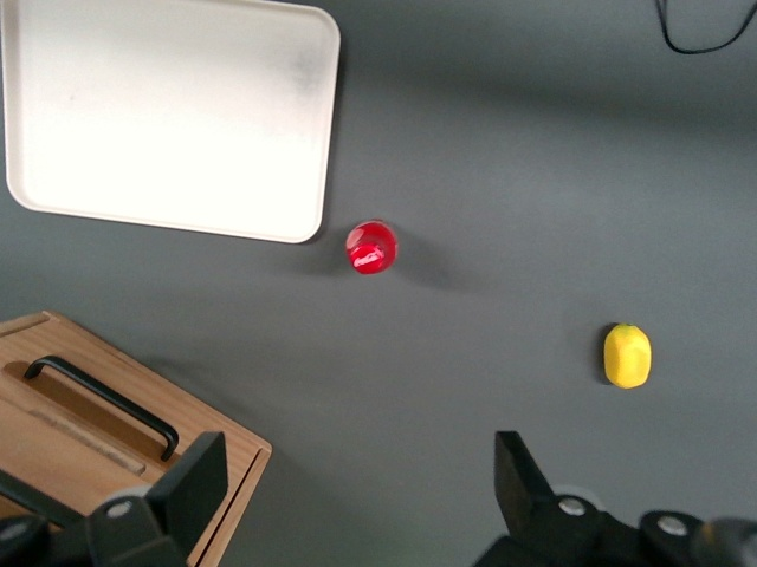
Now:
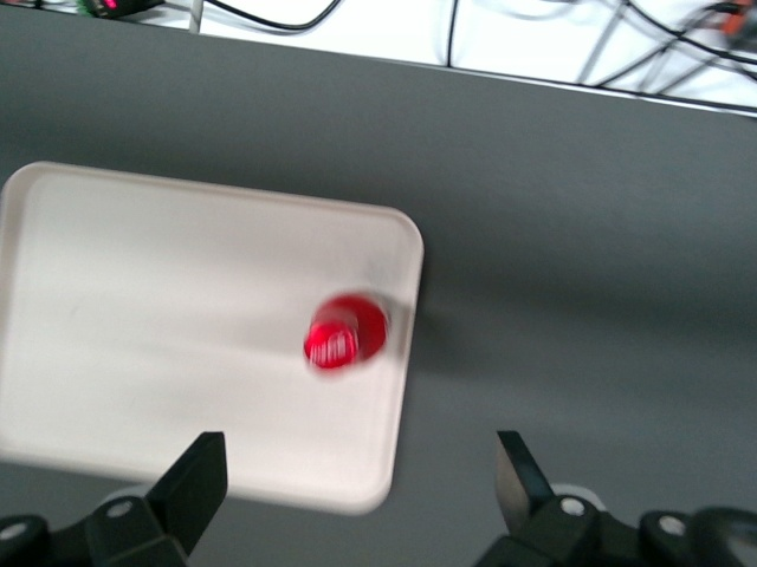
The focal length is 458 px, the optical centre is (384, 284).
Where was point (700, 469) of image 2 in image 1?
[548, 213]
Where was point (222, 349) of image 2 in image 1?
[191, 125]
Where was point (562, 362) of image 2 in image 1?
[448, 132]
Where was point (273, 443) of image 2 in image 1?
[234, 198]
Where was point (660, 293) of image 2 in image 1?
[524, 77]
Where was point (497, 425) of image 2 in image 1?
[399, 181]
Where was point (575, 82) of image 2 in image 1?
out of view
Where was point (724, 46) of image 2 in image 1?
out of view
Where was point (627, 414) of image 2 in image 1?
[496, 172]
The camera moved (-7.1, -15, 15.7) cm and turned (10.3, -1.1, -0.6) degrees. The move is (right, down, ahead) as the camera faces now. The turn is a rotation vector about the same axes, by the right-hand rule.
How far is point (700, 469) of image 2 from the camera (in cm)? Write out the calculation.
Match in image 1: (548, 213)
Lens distortion: small
With the camera's turn undone = (548, 213) rotated by (-10.3, 1.1, 0.6) degrees = (556, 297)
Disparity in y = 297 - 469 = -172 px
Pixels from centre = 297 - 284 = 13 px
Depth = (focal length × move down - pixels from centre × move ahead) / disparity = (458 × (-15) - 13 × 15.7) / (-172) = (-6870 - 204.1) / (-172) = -7074.1 / (-172) = 41.1 cm
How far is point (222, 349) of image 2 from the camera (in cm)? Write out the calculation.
Match in image 1: (191, 125)
Lens distortion: small
With the camera's turn undone = (191, 125) rotated by (-10.3, 1.1, 0.6) degrees = (211, 212)
Disparity in y = 212 - 349 = -137 px
Pixels from centre = 212 - 284 = -72 px
Depth = (focal length × move down - pixels from centre × move ahead) / disparity = (458 × (-15) - (-72) × 15.7) / (-137) = (-6870 - (-1130.4)) / (-137) = -5739.6 / (-137) = 41.9 cm
